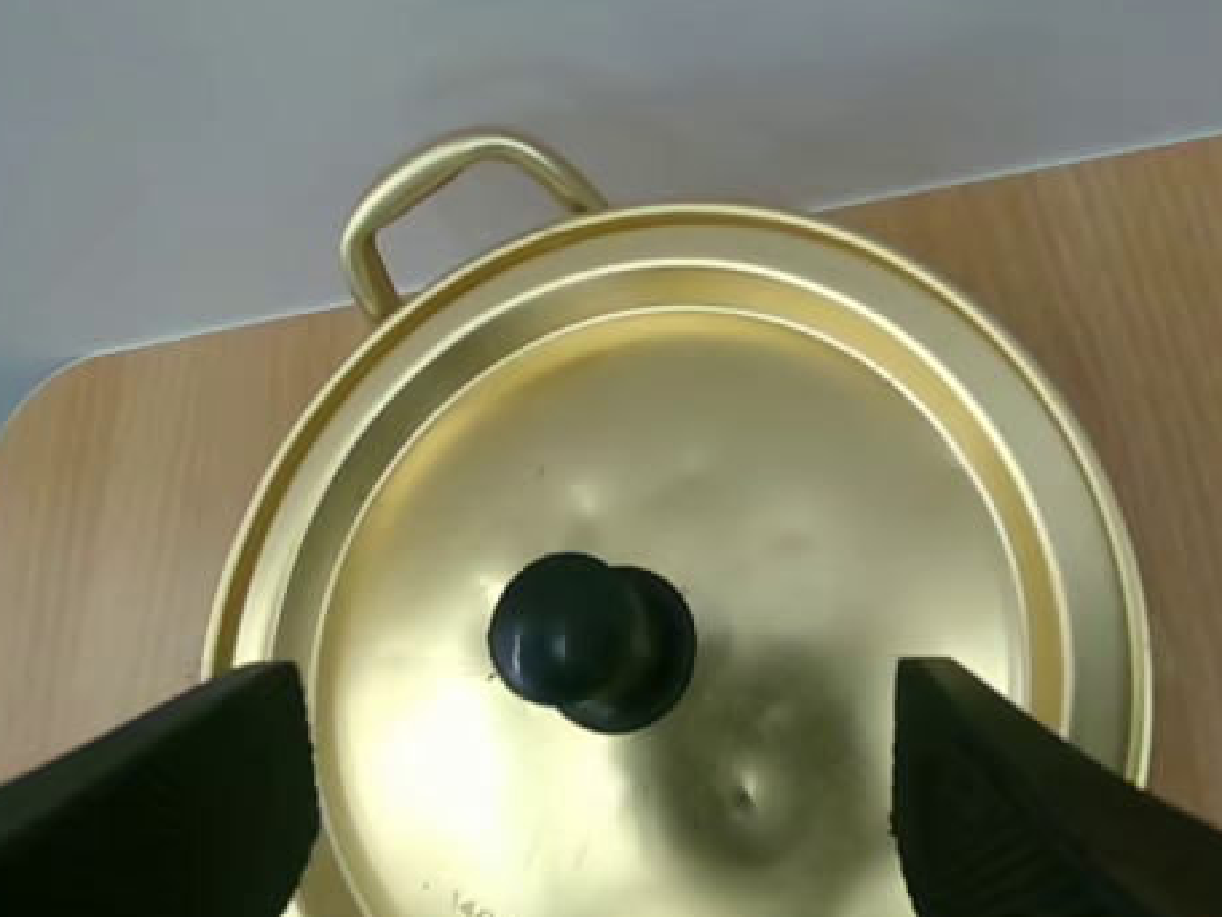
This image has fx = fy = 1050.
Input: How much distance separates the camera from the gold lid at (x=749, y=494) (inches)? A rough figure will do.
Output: About 7 inches
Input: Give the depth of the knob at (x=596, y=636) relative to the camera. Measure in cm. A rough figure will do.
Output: About 15 centimeters
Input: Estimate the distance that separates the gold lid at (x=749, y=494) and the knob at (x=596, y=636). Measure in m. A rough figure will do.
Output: About 0.04 meters
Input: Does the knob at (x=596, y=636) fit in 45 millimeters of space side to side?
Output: Yes
